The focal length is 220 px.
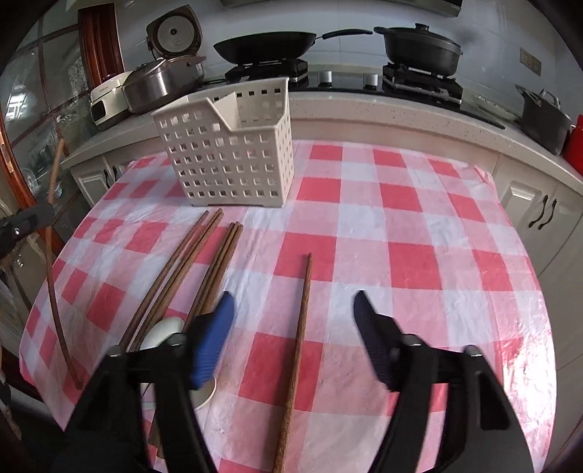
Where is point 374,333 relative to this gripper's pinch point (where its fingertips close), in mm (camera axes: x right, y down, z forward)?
(33, 3, -45)

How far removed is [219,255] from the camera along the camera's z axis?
0.230 metres

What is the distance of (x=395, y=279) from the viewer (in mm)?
199

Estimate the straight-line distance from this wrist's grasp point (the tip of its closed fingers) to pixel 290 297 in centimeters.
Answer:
7.0

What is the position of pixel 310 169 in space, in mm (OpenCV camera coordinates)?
(28, -111, 340)

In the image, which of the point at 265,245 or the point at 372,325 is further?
the point at 265,245

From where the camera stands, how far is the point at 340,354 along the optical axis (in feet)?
0.521

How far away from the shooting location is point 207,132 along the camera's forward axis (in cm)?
21.0

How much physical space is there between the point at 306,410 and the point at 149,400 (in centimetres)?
13.4

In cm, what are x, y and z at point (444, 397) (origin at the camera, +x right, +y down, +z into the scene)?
(12.3, 12.7, 11.6)

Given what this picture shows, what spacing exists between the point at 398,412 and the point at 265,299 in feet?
0.540

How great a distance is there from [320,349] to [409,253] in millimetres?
137

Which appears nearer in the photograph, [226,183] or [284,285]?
[284,285]

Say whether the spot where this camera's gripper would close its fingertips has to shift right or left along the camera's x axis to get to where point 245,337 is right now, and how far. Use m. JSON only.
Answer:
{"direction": "left", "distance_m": 0.041}

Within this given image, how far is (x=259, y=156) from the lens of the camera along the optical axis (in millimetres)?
228

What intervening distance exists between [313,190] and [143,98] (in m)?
0.741

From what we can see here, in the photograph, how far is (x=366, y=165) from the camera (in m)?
0.343

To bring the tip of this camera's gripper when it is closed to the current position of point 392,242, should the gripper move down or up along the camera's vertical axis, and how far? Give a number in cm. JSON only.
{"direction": "up", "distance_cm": 3.4}

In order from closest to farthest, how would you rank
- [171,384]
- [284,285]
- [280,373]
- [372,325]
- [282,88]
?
[171,384] < [372,325] < [280,373] < [284,285] < [282,88]

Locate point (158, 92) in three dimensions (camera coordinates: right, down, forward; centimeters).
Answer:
(-46.6, -51.2, 54.9)

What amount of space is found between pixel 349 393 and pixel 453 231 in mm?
225

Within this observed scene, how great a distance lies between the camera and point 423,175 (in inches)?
12.54

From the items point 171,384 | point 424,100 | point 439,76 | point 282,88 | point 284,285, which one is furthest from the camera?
point 439,76

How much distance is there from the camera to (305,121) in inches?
14.99

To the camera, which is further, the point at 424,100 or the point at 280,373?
the point at 424,100

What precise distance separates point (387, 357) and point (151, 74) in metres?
0.888

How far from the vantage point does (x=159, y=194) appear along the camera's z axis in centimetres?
34.3
